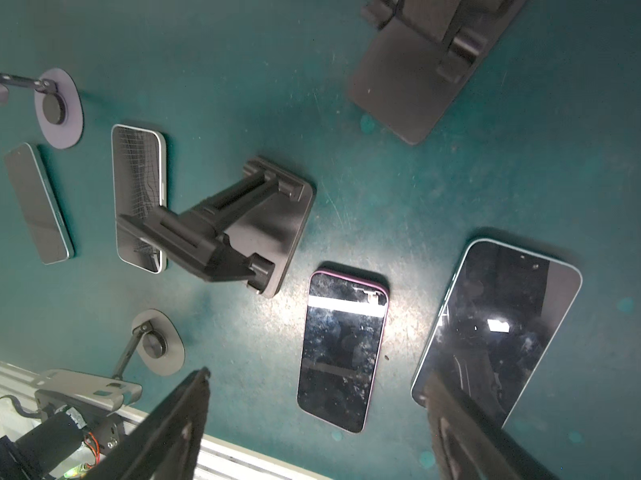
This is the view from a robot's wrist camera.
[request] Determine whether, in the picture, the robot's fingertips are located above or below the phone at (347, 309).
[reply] below
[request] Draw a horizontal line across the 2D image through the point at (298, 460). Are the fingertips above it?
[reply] yes
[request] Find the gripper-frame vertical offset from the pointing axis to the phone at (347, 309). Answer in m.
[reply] 0.076 m down
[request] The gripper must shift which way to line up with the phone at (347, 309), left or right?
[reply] right
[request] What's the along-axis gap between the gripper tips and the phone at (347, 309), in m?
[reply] 0.122 m
